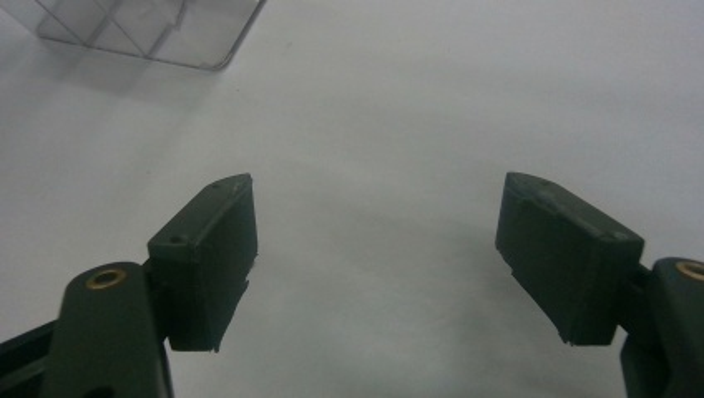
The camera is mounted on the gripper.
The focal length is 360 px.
1. Need depth of pixel (100, 223) from the camera.
[a] 81 millimetres
[b] 143 millimetres
b
2. what depth is pixel (477, 20) at
[a] 154 millimetres
[b] 261 millimetres
a
3. Which is closer: pixel (605, 103), pixel (698, 236)?
[a] pixel (698, 236)
[b] pixel (605, 103)
a
4. distance from camera to pixel (186, 362)?
[a] 57 millimetres
[b] 116 millimetres
b
5. Which is more close to camera, pixel (520, 24) or pixel (562, 362)?
[a] pixel (562, 362)
[b] pixel (520, 24)
a
6. Let me check the distance from pixel (477, 20) to pixel (520, 24). Measure in mm. Roughly is fine.
17 millimetres.
